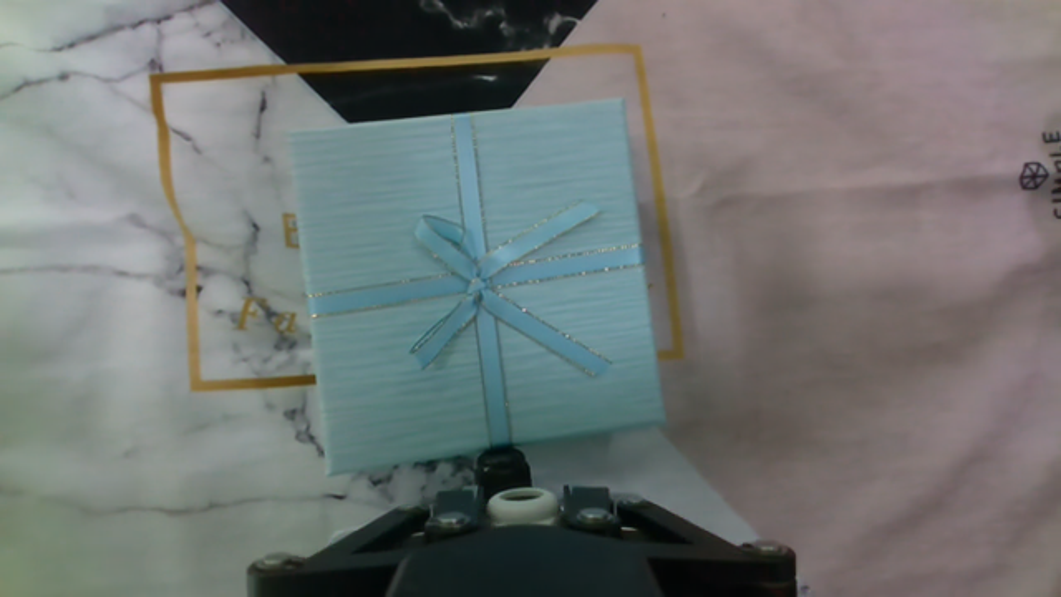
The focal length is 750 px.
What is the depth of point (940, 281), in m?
0.43
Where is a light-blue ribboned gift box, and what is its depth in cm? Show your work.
Pixel: (469, 232)
Edges: (309, 303), (642, 262)
Size in the image = sqrt((642 - 309)^2 + (303 - 262)^2) = 336 px
Physical size: about 14.9 cm
Distance = focal length * physical size / size in the image = 750 * 14.9 / 336 = 33.3 cm
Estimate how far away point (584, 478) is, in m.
0.40
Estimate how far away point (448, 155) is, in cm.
33.5
